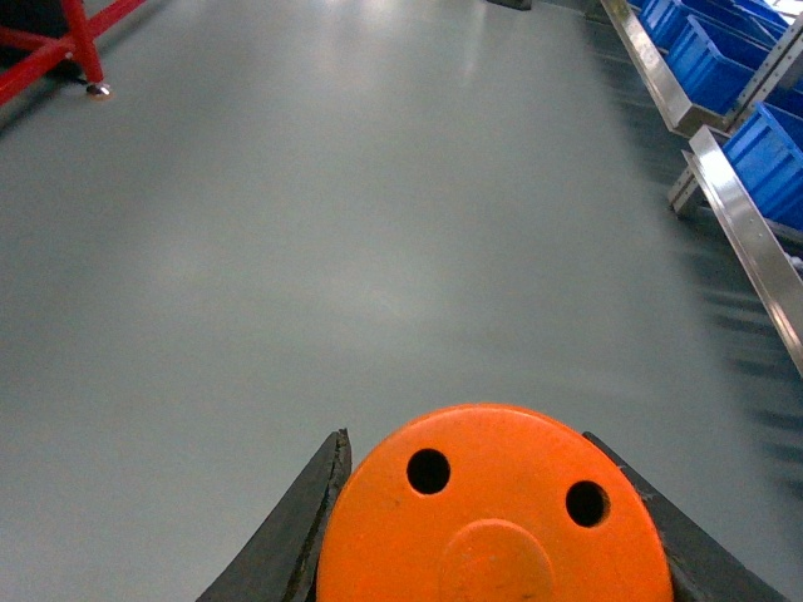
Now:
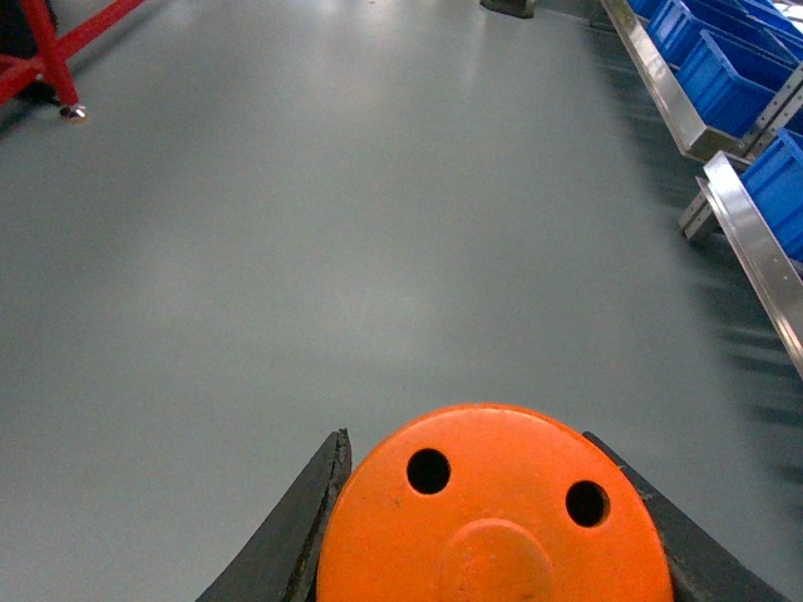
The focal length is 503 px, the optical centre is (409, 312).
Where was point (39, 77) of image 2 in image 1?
[68, 55]
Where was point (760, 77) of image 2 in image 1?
[742, 57]
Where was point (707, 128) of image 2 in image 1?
[692, 105]
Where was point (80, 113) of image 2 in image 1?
[105, 91]
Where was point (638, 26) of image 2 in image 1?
[630, 15]
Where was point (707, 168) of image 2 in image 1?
[691, 142]
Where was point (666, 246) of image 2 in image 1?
[656, 219]
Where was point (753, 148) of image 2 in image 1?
[735, 123]
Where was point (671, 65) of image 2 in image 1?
[661, 50]
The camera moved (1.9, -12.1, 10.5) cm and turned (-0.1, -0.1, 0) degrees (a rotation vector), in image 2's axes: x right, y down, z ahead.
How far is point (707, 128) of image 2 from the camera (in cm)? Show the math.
Same point in image 1: (692, 105)
Lens distortion: small
Corrected for the turn = (692, 105) rotated by (0.1, 0.1, 0) degrees = (693, 104)
Parallax in y = 104 - 128 = -24 px
Pixels from centre = 104 - 312 = -208 px
Depth = (focal length * move down - pixels from centre * move ahead) / parallax = (503 * (-12.1) - (-208) * 10.5) / (-24) = (-6086.3 - (-2184)) / (-24) = -3902.3 / (-24) = 162.6 cm
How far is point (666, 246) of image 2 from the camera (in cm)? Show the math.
Same point in image 1: (656, 219)
Lens distortion: small
Corrected for the turn = (656, 219) rotated by (0.1, 0.1, 0) degrees = (657, 218)
Parallax in y = 218 - 246 = -28 px
Pixels from centre = 218 - 312 = -94 px
Depth = (focal length * move down - pixels from centre * move ahead) / parallax = (503 * (-12.1) - (-94) * 10.5) / (-28) = (-6086.3 - (-987)) / (-28) = -5099.3 / (-28) = 182.1 cm
